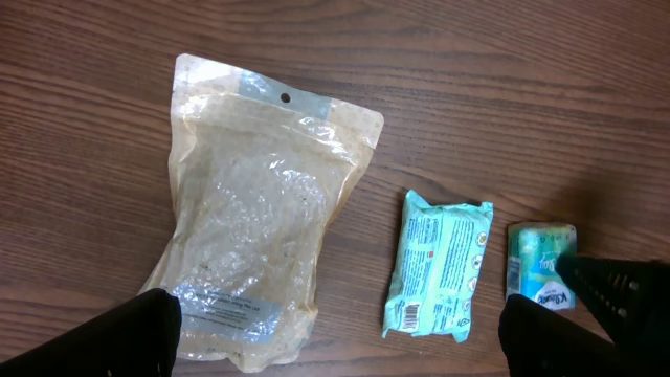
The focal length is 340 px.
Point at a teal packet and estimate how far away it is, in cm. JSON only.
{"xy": [445, 229], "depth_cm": 27.5}
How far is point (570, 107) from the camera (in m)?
0.311
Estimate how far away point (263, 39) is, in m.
0.272
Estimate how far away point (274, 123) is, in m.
0.253
